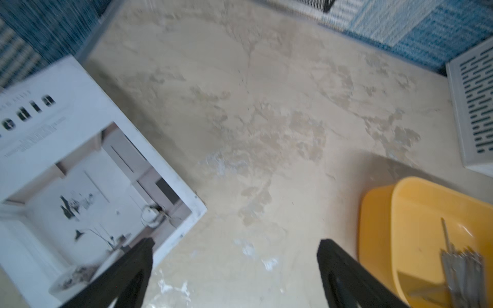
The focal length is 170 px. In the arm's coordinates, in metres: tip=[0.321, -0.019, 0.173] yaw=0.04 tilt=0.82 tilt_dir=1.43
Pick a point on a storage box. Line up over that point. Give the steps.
Storage box: pixel (416, 226)
Spot straight below the gripper: (218, 227)
Offset right in the image ≈ 0.338 m
Offset up in the image ≈ -0.004 m
Image right, in the arm's axes = (cos(yaw), sin(yaw)) = (cos(0.04), sin(0.04)) = (0.999, 0.040)
Image up, in the arm's axes = (-sin(yaw), cos(yaw)) = (-0.040, 0.999)
Move = offset right * image right + offset up * image up = 0.338 * (0.999, 0.040) + (-0.004) * (-0.040, 0.999) = (0.338, 0.010) m
Target = tip + move = (0.321, -0.019) + (0.338, 0.010) = (0.659, -0.009) m
Distance to move = sqrt(0.338^2 + 0.010^2) = 0.338 m
Lined up before moving (within 0.02 m)? 0.338 >= 0.02, so no
